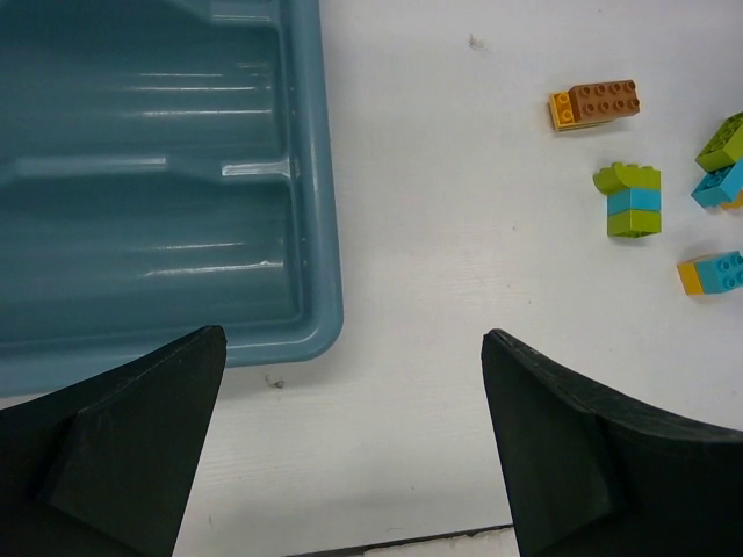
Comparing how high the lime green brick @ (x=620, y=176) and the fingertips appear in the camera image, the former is higher.
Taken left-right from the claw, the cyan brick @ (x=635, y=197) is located 24.4 cm right.
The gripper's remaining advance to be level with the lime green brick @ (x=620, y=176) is 24.9 cm.
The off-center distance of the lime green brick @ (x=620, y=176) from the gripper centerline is 23.0 cm right.
